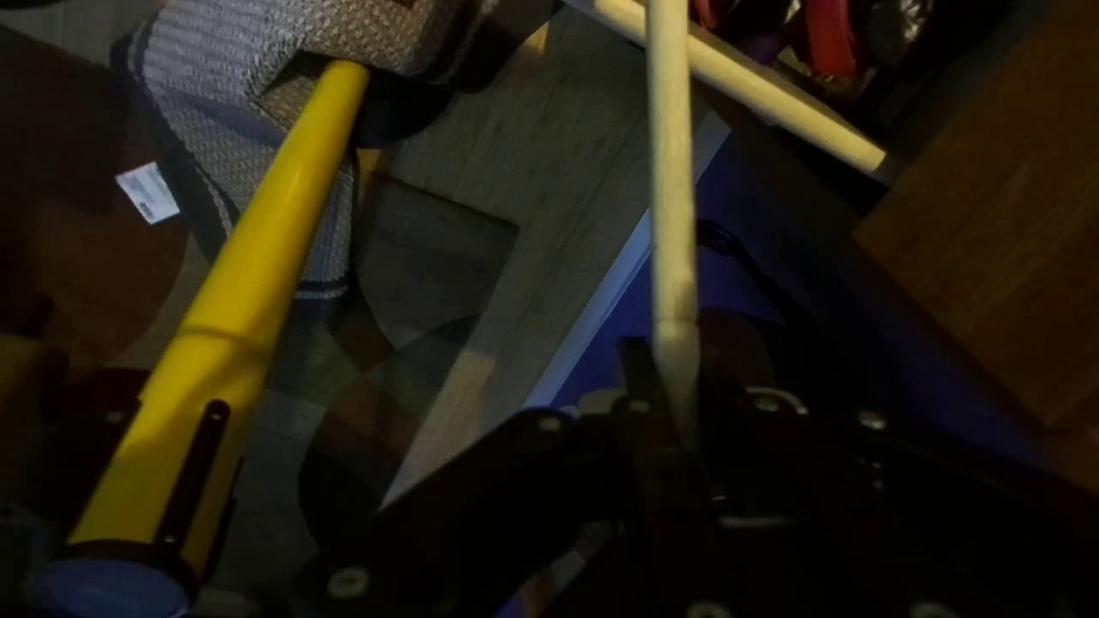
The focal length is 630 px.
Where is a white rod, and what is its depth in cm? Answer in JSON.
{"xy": [670, 69], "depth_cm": 16.3}
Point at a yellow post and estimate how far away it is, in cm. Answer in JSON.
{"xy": [215, 361], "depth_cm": 39.3}
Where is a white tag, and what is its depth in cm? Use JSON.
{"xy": [142, 183], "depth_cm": 118.9}
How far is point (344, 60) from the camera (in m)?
0.923
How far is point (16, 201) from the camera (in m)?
1.190
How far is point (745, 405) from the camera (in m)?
0.129
